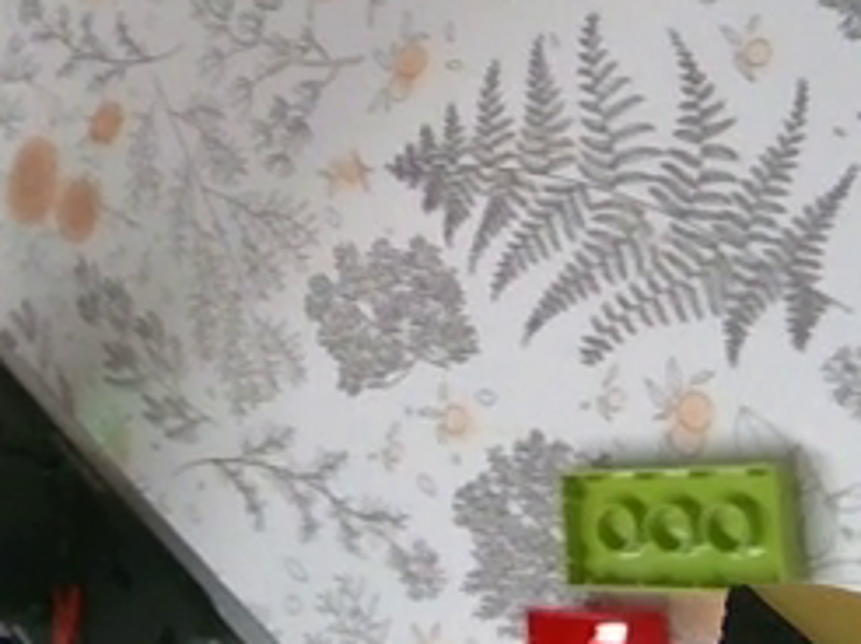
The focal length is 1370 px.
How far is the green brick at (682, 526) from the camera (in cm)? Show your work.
True span ~ 3.0 cm
Edge pixels: (680, 466), (685, 585)
Span in pixels = sqrt((685 - 680)**2 + (585 - 466)**2) = 119 px
Depth = focal length * true span / span in pixels = 1370 * 3.0 / 119 = 34.5 cm
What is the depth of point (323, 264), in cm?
48.0
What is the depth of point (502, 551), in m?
0.404
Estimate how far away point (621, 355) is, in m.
0.389
